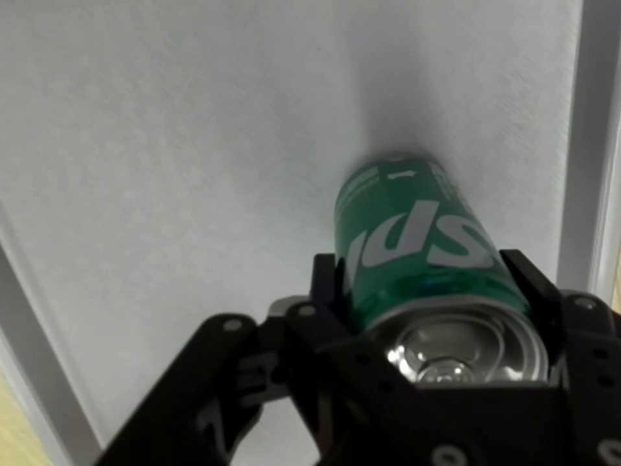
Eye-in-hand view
What depth would a depth sensor at the camera report for the point at [182, 155]?
8.3 inches

What depth would a depth sensor at the camera report for the point at [285, 105]?
7.8 inches

How far does the point at [185, 199] lie from the point of view of this shot?
8.6 inches

What's the camera depth reading for the point at [298, 95]?
7.7 inches

What's the camera depth reading for the point at [169, 231]?
8.9 inches

Tell me the distance between the camera and the point at [299, 287].
9.3 inches

From the camera, how far is the point at [235, 306]?
9.6 inches

